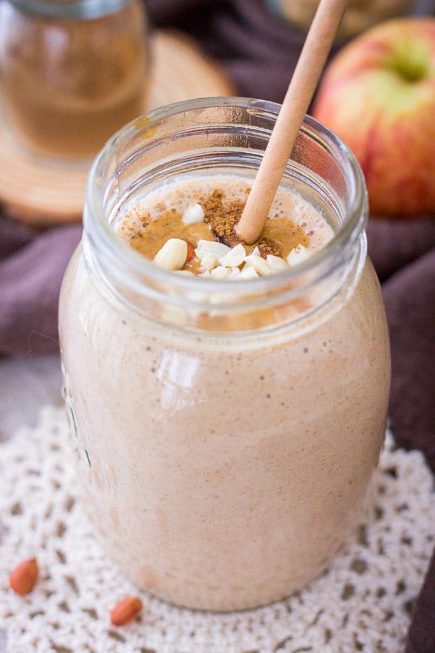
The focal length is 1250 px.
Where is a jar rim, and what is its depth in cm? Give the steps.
Pixel: (199, 282)
Endpoints: (85, 202), (367, 202)
Size in pixels = 367 − 85 = 282 px
Physical size ≈ 6.9 cm
Distance from the camera = focal length × physical size ÷ size in pixels = 1250 × 6.9 ÷ 282 = 30.6 cm
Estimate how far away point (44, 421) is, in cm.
41.3
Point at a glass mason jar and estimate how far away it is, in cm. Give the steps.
Pixel: (224, 372)
Endpoints: (216, 98), (228, 607)
Size in pixels = √((228 − 216)² + (607 − 98)²) = 509 px
Physical size ≈ 13.2 cm
Distance from the camera = focal length × physical size ÷ size in pixels = 1250 × 13.2 ÷ 509 = 32.4 cm
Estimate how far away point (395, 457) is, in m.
0.40
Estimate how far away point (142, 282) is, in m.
0.30
